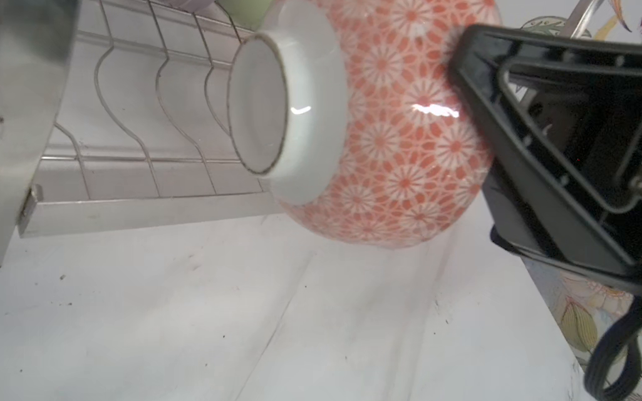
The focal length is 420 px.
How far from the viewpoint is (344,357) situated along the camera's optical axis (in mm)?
318

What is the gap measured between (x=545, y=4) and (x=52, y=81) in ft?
2.45

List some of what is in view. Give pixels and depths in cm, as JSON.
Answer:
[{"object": "small bowl", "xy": [384, 85], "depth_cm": 12.9}]

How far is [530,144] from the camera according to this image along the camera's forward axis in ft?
0.45

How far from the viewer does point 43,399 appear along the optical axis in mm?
173

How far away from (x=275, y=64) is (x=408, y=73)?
0.138 feet

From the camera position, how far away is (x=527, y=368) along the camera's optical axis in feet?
1.66

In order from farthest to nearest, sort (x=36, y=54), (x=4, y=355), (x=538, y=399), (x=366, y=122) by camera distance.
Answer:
(x=538, y=399), (x=4, y=355), (x=366, y=122), (x=36, y=54)

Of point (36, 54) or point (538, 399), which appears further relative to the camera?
point (538, 399)

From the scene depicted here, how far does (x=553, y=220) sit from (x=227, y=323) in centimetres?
18.6

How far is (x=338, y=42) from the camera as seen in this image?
132 mm

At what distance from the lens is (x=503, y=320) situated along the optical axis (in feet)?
1.72

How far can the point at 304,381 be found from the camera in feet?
0.93

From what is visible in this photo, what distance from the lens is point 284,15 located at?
0.15 meters

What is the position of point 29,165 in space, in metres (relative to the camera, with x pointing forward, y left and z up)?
(0.130, 0.099, 0.011)

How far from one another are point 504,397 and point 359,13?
0.43m

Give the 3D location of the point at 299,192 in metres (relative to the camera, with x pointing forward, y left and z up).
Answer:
(0.154, 0.009, 0.003)

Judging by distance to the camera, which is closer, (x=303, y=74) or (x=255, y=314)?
(x=303, y=74)
